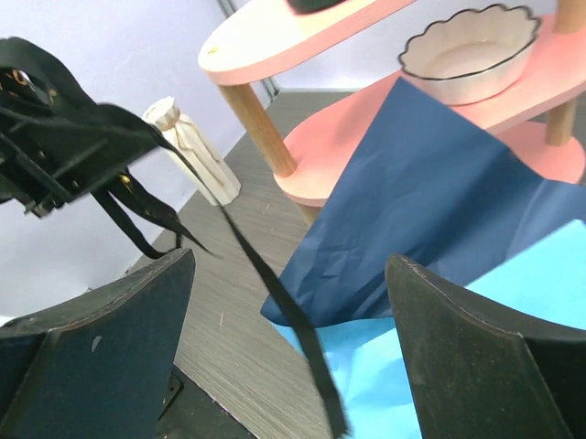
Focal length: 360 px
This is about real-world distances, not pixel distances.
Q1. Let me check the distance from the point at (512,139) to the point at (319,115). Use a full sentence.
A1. The real-world distance between the point at (512,139) and the point at (319,115) is approximately 29.7 centimeters.

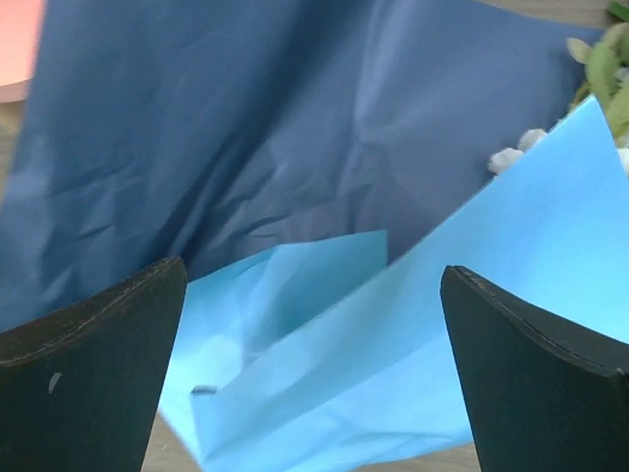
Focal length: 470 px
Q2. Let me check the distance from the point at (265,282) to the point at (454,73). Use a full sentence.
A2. The real-world distance between the point at (265,282) and the point at (454,73) is approximately 24.5 centimeters.

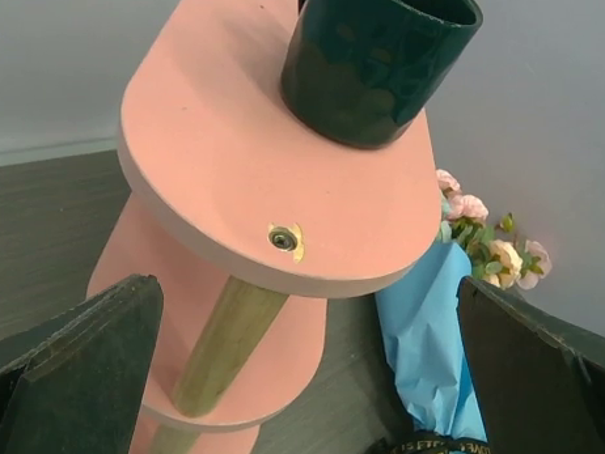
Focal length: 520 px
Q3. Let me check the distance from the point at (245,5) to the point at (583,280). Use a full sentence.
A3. The real-world distance between the point at (245,5) and the point at (583,280) is approximately 72.5 centimeters.

